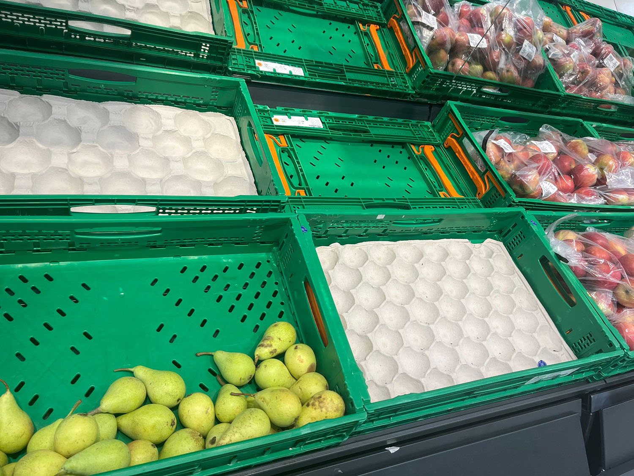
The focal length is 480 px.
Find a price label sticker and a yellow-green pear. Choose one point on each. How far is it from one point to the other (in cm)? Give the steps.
Price label sticker: at (297, 121), depth ≈ 124.4 cm
Yellow-green pear: at (160, 384), depth ≈ 76.4 cm
Gap in the image plane ≈ 57.5 cm
Depth gap = 124.4 - 76.4 = 48.0 cm
Straight-line distance = sqrt(gap in the image plane^2 + depth gap^2) = sqrt(57.5^2 + 48.0^2) = 74.9 cm
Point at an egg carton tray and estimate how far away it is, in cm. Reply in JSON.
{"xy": [437, 313], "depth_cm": 102.2}
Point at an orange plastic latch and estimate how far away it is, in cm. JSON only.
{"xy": [437, 169], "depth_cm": 136.3}
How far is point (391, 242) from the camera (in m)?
1.109
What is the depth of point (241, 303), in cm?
93.3
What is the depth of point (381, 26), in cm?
157.0
